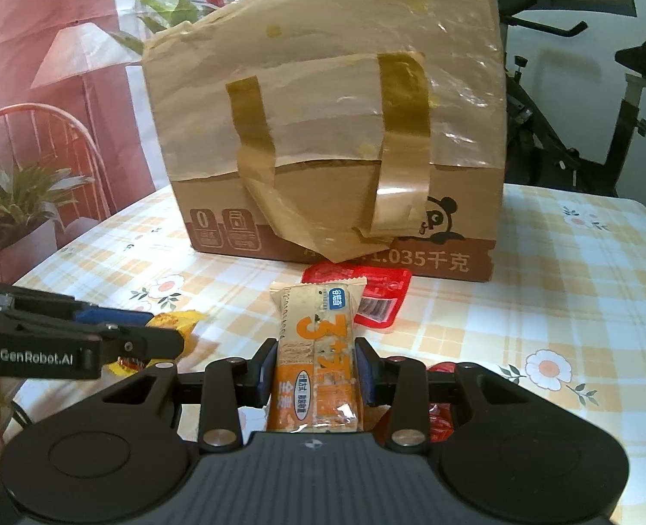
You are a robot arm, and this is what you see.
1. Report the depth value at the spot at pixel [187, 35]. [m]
It's roughly 0.183 m from the lens.
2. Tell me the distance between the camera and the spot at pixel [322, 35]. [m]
The spot at pixel [322, 35] sits about 0.158 m away.
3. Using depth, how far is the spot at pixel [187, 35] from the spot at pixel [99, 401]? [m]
The distance is about 0.247 m.
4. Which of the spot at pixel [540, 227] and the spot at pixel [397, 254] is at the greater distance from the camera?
The more distant is the spot at pixel [540, 227].
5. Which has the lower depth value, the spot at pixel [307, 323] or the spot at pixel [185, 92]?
Looks like the spot at pixel [307, 323].
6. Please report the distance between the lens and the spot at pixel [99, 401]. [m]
I'd say 0.057 m.
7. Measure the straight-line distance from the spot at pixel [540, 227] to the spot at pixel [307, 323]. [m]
Around 0.267 m.
